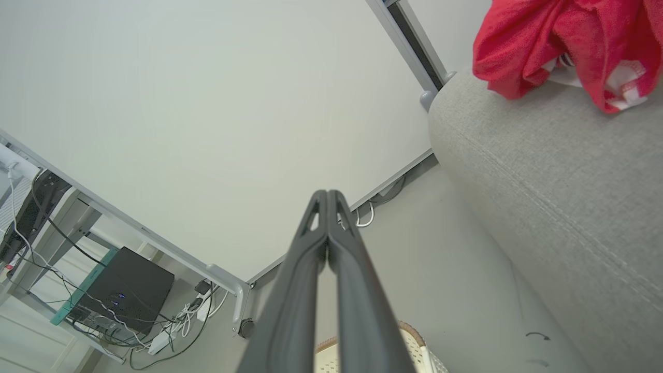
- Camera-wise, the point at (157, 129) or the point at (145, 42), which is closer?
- That's the point at (145, 42).
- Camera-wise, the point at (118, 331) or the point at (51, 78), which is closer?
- That's the point at (51, 78).
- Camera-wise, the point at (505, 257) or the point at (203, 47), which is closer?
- That's the point at (505, 257).
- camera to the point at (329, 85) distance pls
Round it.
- 67 centimeters or so.
